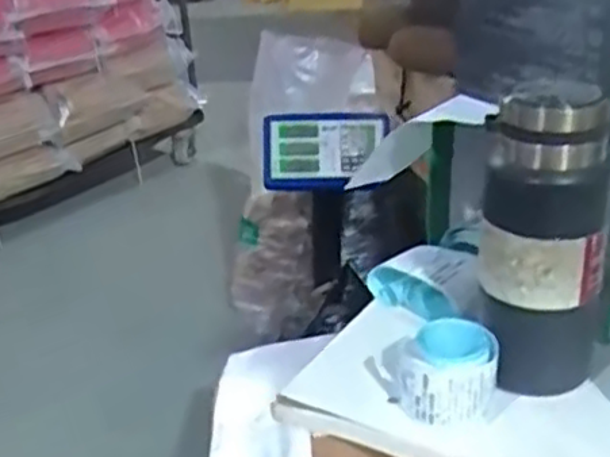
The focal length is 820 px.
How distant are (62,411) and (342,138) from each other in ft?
2.887

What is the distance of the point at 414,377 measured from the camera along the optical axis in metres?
0.554

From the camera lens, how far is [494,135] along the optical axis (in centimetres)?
54.7

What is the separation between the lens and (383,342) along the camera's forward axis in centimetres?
66.1

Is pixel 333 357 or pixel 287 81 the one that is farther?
pixel 287 81

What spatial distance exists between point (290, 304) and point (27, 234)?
0.941 m

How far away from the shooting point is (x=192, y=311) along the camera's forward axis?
69.42 inches

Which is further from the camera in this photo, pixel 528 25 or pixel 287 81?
pixel 287 81

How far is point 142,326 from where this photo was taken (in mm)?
1737

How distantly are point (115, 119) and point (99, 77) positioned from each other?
0.525 ft

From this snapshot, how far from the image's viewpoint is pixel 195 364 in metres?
1.766

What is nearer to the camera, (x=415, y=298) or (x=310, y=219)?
(x=415, y=298)

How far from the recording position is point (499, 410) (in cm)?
58.0

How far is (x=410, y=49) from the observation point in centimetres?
144.1

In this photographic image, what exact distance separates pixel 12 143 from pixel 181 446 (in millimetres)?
921

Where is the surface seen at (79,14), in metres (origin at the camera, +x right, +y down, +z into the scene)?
(-0.598, -0.568, 2.155)

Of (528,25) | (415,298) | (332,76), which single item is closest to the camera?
(528,25)

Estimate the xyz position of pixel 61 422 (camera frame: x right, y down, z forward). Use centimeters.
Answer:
(-54.3, 43.3, 181.3)

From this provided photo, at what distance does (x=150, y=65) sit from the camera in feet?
8.375

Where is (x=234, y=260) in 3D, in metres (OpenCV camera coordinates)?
(-0.156, 0.070, 1.819)

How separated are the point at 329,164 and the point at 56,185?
1123mm

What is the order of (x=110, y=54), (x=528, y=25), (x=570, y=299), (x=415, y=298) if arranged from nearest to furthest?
(x=570, y=299) < (x=528, y=25) < (x=415, y=298) < (x=110, y=54)

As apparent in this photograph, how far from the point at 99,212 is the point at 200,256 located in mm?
640
